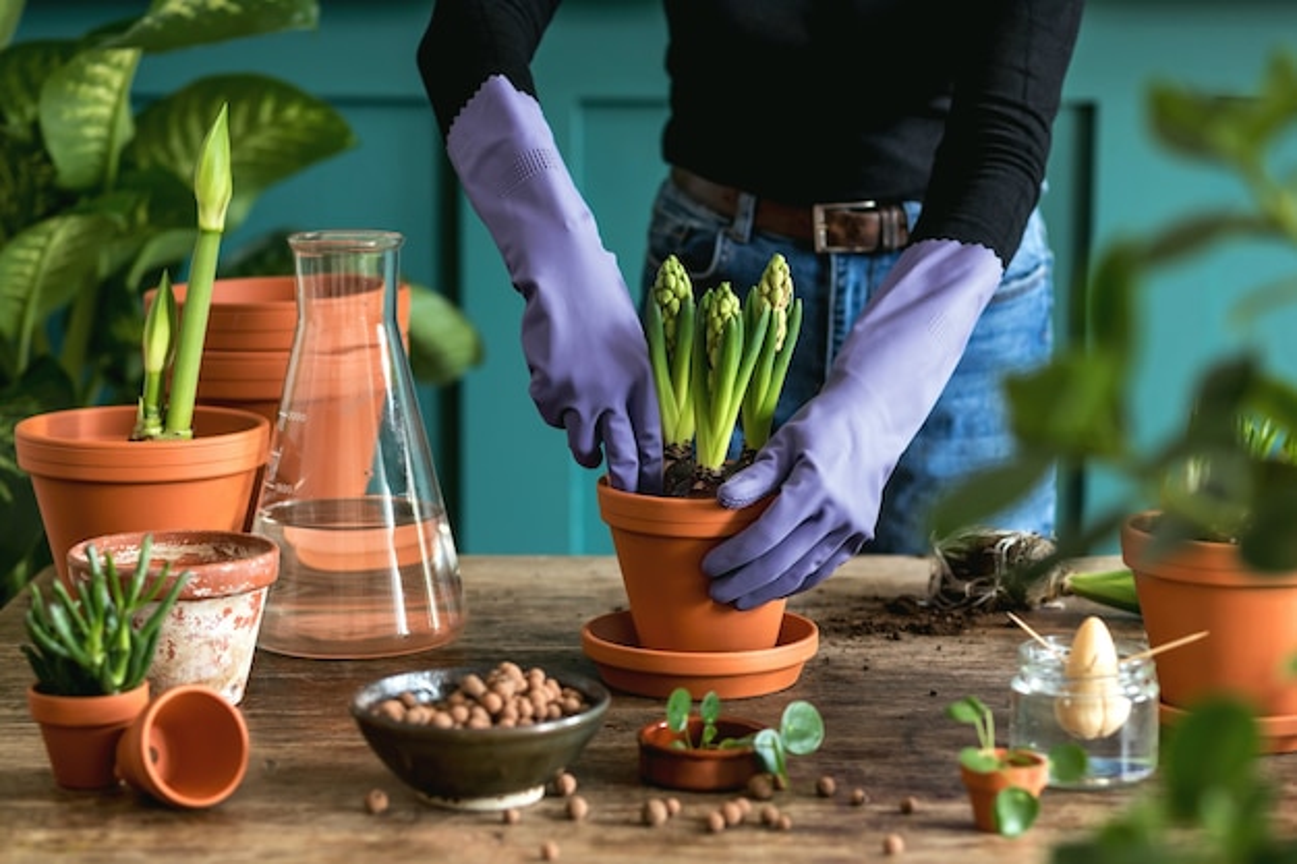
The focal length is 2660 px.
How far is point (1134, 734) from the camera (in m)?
1.599
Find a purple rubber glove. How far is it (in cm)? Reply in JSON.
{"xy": [562, 284], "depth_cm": 200.2}
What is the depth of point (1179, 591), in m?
1.649
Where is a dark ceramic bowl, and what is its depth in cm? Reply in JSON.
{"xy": [475, 749], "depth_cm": 151.0}
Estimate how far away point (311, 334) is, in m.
1.844
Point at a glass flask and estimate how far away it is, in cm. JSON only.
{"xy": [353, 471], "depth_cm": 182.0}
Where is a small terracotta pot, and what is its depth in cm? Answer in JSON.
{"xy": [139, 473], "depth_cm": 178.9}
